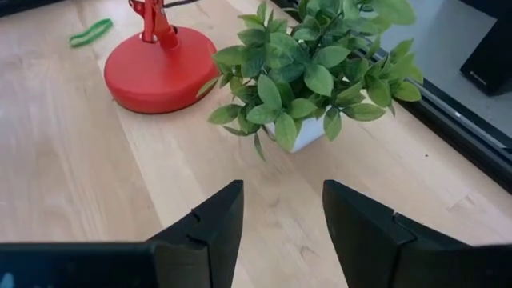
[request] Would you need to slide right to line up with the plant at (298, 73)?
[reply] Yes.
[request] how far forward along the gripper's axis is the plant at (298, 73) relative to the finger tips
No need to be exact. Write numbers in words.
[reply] Seventy-nine millimetres.
